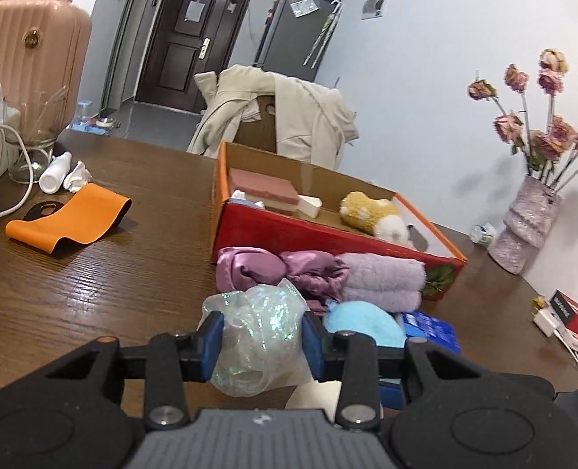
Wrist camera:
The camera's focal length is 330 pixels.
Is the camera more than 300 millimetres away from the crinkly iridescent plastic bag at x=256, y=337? No.
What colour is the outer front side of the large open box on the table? The front side of the box is red.
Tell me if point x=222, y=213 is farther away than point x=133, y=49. No.
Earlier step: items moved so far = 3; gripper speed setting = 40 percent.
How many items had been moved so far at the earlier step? At the earlier step, 3 items had been moved.
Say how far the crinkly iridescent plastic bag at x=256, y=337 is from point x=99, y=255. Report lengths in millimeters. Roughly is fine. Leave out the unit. 207
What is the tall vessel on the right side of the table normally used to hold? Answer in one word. Flowers
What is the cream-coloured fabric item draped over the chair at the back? A jacket
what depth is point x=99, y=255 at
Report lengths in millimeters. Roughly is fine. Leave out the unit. 268
